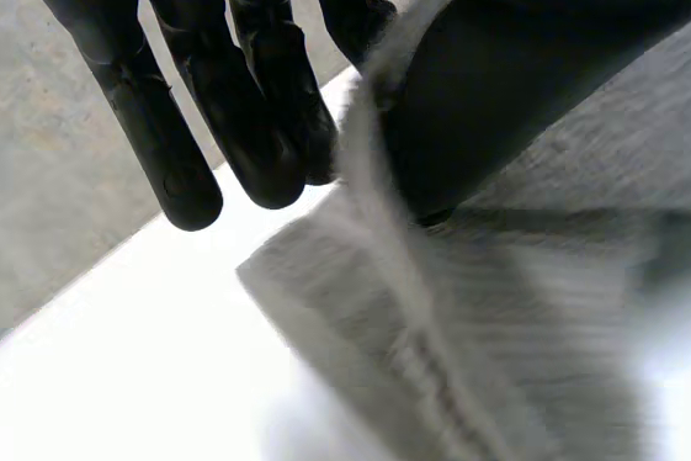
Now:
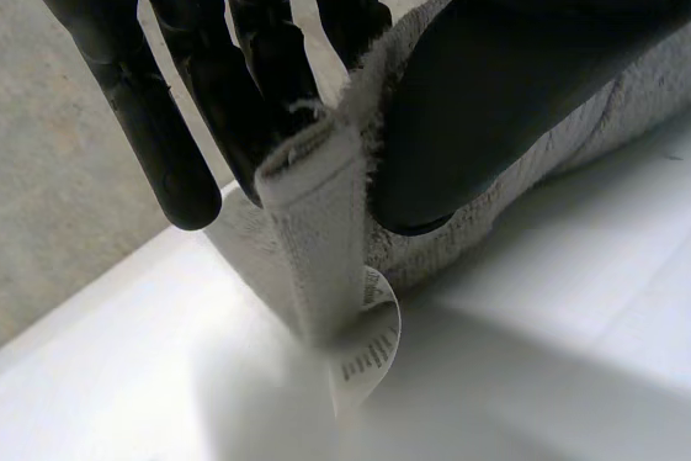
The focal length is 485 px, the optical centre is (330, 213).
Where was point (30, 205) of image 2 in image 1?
[23, 208]
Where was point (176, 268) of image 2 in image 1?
[159, 267]
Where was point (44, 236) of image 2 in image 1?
[38, 234]
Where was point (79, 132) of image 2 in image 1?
[63, 140]
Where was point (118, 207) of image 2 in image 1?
[103, 206]
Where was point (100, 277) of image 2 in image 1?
[91, 269]
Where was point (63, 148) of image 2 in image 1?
[49, 156]
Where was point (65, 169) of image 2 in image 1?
[53, 174]
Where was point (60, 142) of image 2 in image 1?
[46, 150]
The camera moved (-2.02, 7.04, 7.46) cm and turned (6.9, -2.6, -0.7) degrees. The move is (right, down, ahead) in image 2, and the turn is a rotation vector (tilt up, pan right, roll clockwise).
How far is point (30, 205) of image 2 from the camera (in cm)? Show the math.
In image 1: (23, 208)
Lens distortion: small
Without the rotation = (23, 208) rotated by (-6.9, 2.6, 0.7) degrees = (51, 262)
Shift in y = 262 − 205 = 57 px
Pixels from centre = 262 − 213 = 49 px
Depth = (focal length × move down − pixels from centre × move ahead) / shift = (485 × 7.04 − 49 × 7.46) / 57 = (3414.4 − 365.54) / 57 = 3048.86 / 57 = 53.5 cm
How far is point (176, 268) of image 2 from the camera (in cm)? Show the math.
In image 1: (159, 267)
Lens distortion: small
Without the rotation = (159, 267) rotated by (-6.9, 2.6, 0.7) degrees = (179, 324)
Shift in y = 324 − 268 = 56 px
Pixels from centre = 324 − 213 = 111 px
Depth = (focal length × move down − pixels from centre × move ahead) / shift = (485 × 7.04 − 111 × 7.46) / 56 = (3414.4 − 828.06) / 56 = 2586.34 / 56 = 46.2 cm
